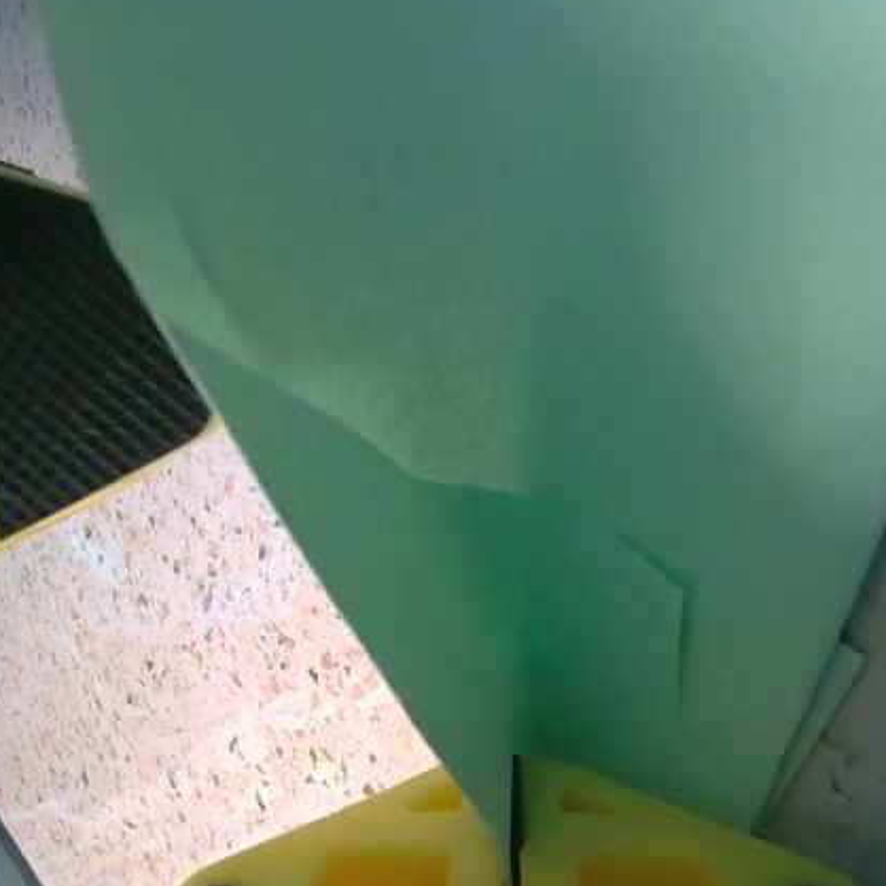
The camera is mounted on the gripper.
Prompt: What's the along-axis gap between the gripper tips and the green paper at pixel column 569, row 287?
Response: About 0.8 cm.

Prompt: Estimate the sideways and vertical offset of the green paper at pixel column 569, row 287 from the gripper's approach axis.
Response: Right by 0.5 cm; up by 5.5 cm.

